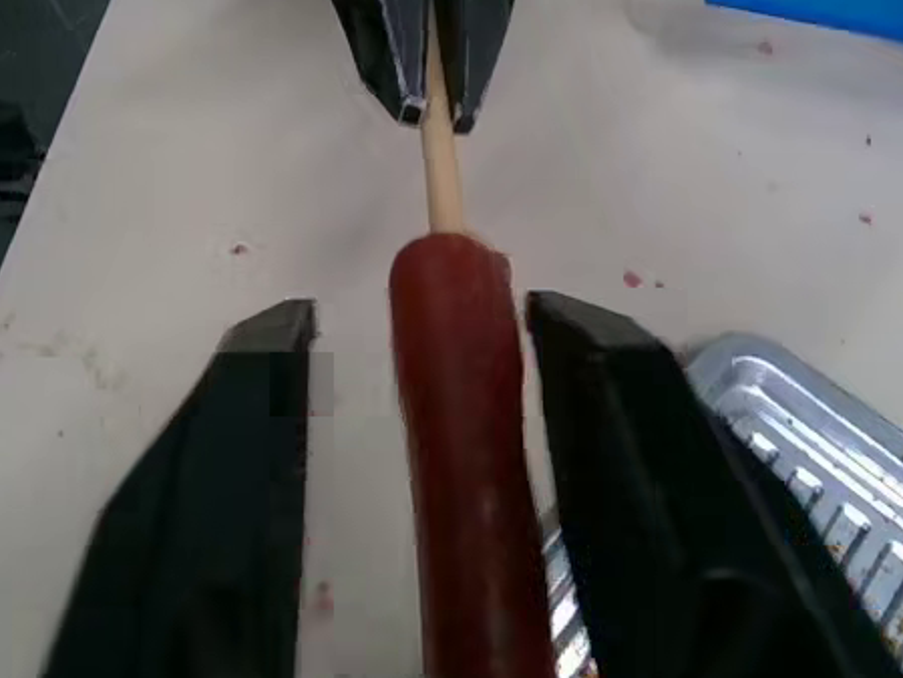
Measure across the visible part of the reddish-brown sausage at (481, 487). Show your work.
Real size ~ 1.3 cm
Edges: (413, 494), (527, 483)
Size in the image = sqrt((527 - 413)**2 + (494 - 483)**2) = 115 px
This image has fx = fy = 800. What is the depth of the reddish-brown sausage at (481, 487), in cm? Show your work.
Distance from the camera = focal length * real size / size in the image = 800 * 1.3 / 115 = 9.0 cm
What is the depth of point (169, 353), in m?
0.19
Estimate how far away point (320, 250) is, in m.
0.20
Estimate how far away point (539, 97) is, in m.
0.24
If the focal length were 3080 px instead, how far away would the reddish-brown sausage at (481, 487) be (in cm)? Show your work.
Distance from the camera = focal length * real size / size in the image = 3080 * 1.3 / 115 = 34.8 cm
